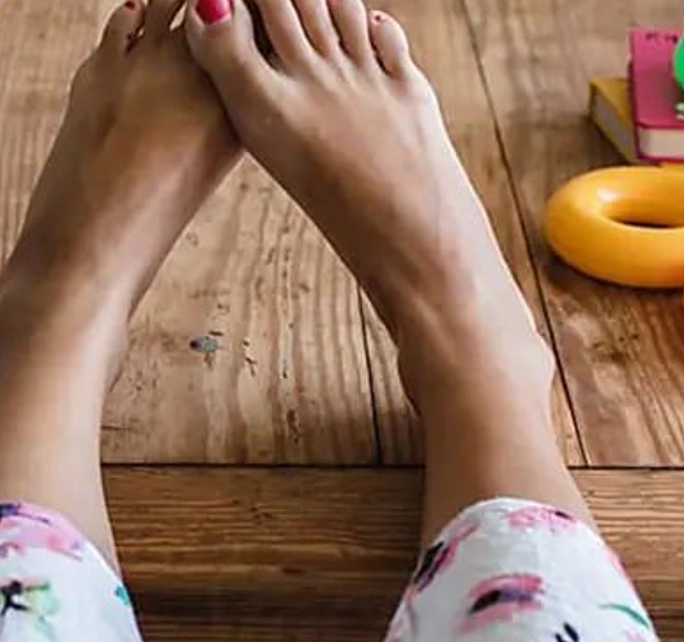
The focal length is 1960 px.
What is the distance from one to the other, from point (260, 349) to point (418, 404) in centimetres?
10

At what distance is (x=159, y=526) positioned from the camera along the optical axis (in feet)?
2.68

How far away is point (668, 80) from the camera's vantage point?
3.71 ft

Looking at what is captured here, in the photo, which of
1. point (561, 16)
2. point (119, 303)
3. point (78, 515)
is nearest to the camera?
point (78, 515)

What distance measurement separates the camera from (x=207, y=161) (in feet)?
3.29

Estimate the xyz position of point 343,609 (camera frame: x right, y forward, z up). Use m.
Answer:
(0.00, 0.81, -0.12)

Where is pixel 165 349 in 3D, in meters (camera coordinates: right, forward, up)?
(-0.08, 0.94, -0.01)

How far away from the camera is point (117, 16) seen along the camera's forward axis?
1043 millimetres

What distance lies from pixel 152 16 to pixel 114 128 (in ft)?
0.26

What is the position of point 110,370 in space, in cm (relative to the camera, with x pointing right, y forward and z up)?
(-11, 90, -2)

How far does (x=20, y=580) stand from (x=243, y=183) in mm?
432

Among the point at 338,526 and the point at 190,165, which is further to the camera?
the point at 190,165

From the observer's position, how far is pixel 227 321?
3.17 ft

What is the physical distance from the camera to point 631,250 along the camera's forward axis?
980 millimetres

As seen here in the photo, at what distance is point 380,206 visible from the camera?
3.17 ft

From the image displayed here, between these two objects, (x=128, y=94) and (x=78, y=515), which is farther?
(x=128, y=94)

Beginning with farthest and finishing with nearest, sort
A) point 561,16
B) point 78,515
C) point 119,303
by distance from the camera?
point 561,16 → point 119,303 → point 78,515

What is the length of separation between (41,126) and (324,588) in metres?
0.45

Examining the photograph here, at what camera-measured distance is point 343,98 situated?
3.32 ft

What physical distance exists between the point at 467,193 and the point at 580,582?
308mm

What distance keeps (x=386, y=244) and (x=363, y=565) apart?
0.20 metres

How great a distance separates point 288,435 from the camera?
34.4 inches

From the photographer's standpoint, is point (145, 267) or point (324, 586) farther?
point (145, 267)
